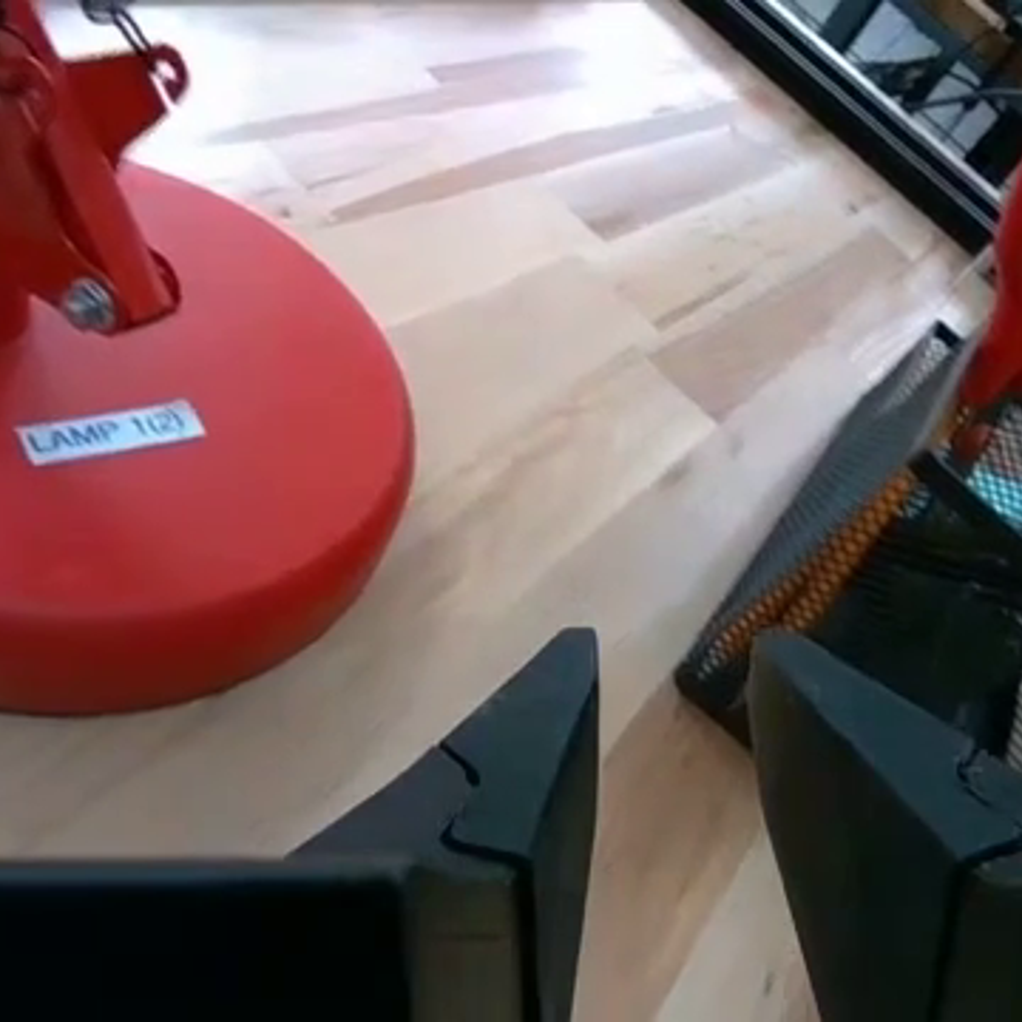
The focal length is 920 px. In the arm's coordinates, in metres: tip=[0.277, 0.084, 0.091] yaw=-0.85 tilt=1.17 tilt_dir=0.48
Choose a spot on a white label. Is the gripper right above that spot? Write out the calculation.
White label: pixel (163, 424)
Where the gripper would land: (397, 949)
Gap right in the picture ≈ -0.075 m
Gap up in the picture ≈ 0.086 m
Picture right, in the arm's axes = (cos(yaw), sin(yaw)) = (cos(-0.85), sin(-0.85)) = (0.660, -0.751)
Picture up, in the arm's axes = (-sin(yaw), cos(yaw)) = (0.751, 0.660)
Move = gap right * picture right + gap up * picture up = -0.075 * (0.660, -0.751) + 0.086 * (0.751, 0.660) = (0.015, 0.113) m
Goal = tip + move = (0.277, 0.084) + (0.015, 0.113) = (0.292, 0.197) m
Distance to move = sqrt(0.015^2 + 0.113^2) = 0.114 m
Lined up (within 0.02 m)? 0.114 >= 0.02, so no
